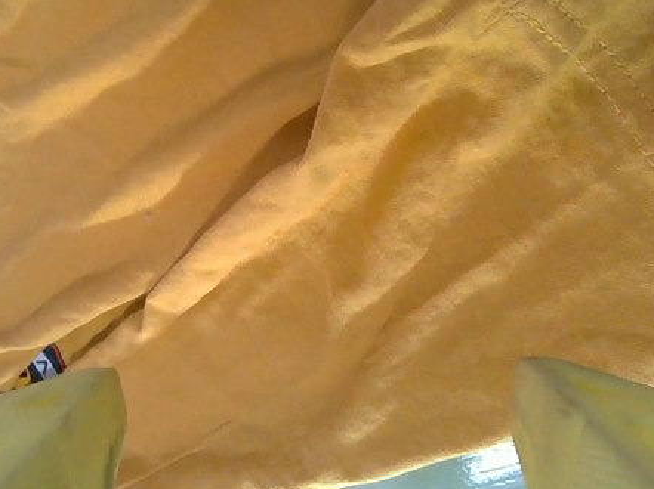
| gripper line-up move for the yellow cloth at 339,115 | 1 centimetre right, 2 centimetres up |
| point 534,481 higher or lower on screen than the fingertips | lower |
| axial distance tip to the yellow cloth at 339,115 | 7 centimetres |
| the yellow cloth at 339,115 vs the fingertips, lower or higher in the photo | higher |
